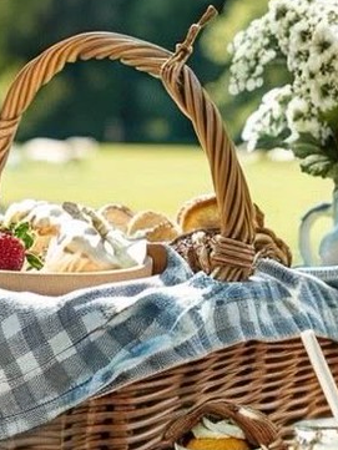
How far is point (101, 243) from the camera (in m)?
2.953
